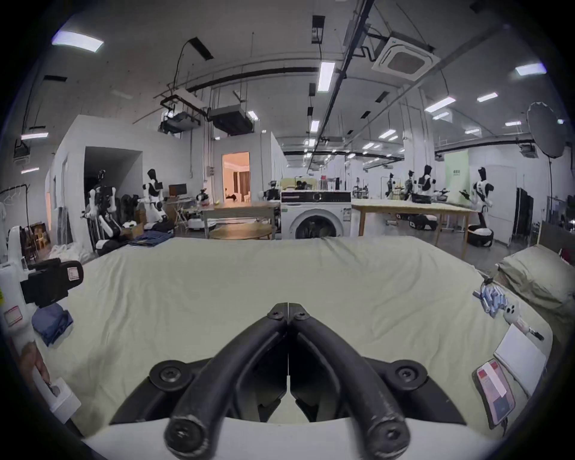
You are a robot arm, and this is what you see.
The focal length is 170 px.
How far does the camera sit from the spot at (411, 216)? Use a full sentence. The spot at (411, 216) is at a depth of 11.6 feet.
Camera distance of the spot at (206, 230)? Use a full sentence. The distance from the camera to the spot at (206, 230) is 5.8 feet.
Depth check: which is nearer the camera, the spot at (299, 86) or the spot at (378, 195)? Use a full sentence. Comparing the spot at (299, 86) with the spot at (378, 195), the nearer to the camera is the spot at (299, 86).
